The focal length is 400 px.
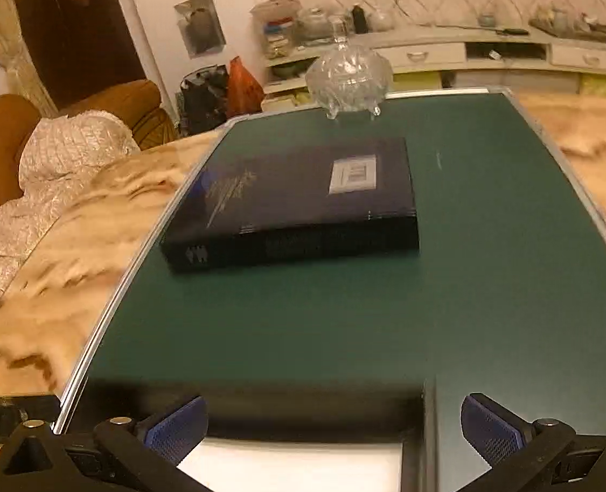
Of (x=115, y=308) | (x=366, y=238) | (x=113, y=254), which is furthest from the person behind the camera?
(x=113, y=254)

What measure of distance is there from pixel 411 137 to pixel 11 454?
1.963 ft

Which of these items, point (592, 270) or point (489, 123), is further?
point (489, 123)

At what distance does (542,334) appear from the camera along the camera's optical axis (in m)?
0.274

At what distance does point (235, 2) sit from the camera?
188.8 cm

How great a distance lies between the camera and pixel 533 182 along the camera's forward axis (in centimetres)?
42.8

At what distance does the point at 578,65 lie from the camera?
1518 millimetres

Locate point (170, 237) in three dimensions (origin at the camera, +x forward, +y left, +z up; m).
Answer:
(0.424, 0.144, 0.012)

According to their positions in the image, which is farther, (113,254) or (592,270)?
(113,254)

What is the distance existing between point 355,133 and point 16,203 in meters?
1.310

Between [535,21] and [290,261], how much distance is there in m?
2.142

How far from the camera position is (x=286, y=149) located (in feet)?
2.091

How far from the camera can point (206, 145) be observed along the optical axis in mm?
793

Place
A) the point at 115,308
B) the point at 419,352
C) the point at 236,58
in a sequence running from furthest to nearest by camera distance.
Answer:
the point at 236,58 > the point at 115,308 > the point at 419,352

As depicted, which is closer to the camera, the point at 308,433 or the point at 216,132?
the point at 308,433

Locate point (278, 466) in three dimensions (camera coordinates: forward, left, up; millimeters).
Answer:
(246, 19, -150)

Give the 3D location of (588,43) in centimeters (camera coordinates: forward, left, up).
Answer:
(143.8, -135.7, 107.2)

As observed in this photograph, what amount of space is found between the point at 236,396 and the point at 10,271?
3.232 feet

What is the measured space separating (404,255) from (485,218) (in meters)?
0.104

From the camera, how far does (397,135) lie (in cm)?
59.1

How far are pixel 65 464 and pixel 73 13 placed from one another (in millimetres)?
2972

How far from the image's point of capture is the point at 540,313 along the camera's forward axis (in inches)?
11.38

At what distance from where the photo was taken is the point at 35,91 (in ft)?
6.936
